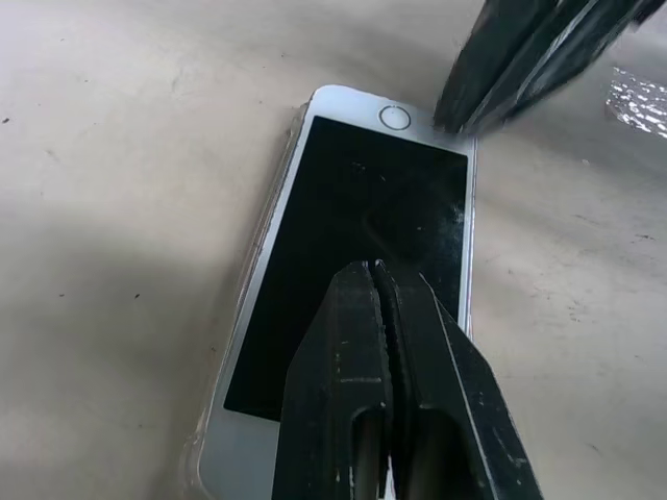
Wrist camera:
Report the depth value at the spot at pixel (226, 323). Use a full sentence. As far as I can tell, the spot at pixel (226, 323) is 10.2 cm from the camera.
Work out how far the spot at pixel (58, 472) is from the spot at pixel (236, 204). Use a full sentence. The straight-line distance between the spot at pixel (58, 472) and the spot at pixel (236, 204) is 7.5 cm.
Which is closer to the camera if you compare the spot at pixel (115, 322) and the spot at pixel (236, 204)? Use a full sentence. In this photo, of the spot at pixel (115, 322) and the spot at pixel (236, 204), the one closer to the camera is the spot at pixel (115, 322).
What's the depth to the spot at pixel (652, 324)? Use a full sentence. The estimated depth of the spot at pixel (652, 324) from the camera is 12.2 cm.
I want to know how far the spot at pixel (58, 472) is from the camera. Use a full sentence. Along the camera's viewing axis, the spot at pixel (58, 472) is 8.1 cm out.
